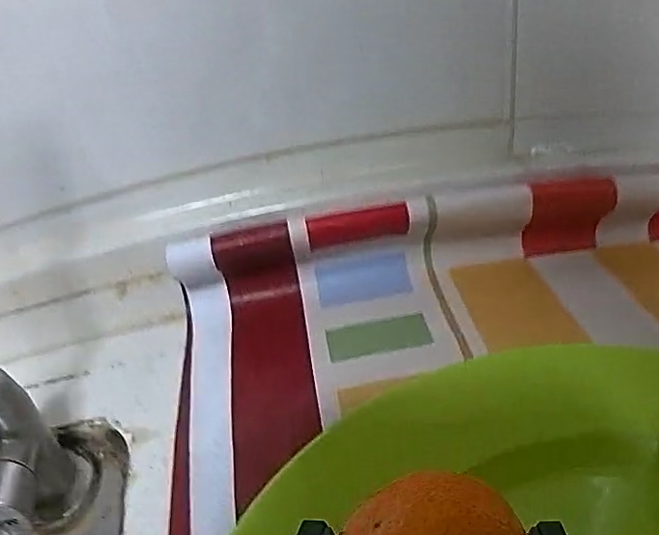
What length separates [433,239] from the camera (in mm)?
257

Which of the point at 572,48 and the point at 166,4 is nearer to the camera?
the point at 166,4

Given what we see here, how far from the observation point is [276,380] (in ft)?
0.73

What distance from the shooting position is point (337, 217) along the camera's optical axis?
0.797 feet

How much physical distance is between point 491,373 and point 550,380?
0.064 ft

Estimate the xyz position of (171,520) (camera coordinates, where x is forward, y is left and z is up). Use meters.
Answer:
(0.178, 0.054, -0.080)

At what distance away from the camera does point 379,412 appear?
176mm

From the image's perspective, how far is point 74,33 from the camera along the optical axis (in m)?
0.21

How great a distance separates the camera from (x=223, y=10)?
0.22 metres

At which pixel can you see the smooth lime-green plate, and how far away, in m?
(534, 407), 0.173 m

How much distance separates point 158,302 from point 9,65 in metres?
0.13

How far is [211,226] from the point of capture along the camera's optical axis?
248 millimetres

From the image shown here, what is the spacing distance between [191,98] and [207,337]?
0.332 feet

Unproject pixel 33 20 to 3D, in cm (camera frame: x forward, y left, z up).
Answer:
(20.5, 12.1, 10.4)

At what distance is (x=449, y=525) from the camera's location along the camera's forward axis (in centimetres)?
9.3

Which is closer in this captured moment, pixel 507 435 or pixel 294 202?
pixel 507 435

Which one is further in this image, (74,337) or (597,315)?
(74,337)

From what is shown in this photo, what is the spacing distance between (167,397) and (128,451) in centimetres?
2.8
